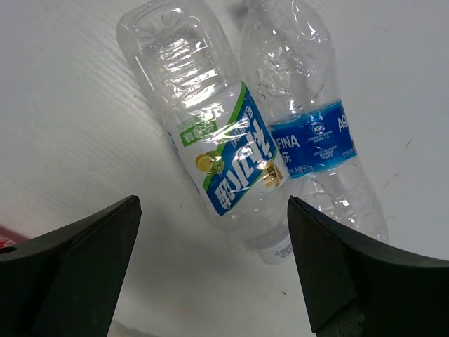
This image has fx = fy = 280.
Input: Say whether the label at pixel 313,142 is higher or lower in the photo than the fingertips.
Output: The label at pixel 313,142 is higher in the photo.
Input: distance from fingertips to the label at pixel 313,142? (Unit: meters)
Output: Around 0.085m, I'd say.
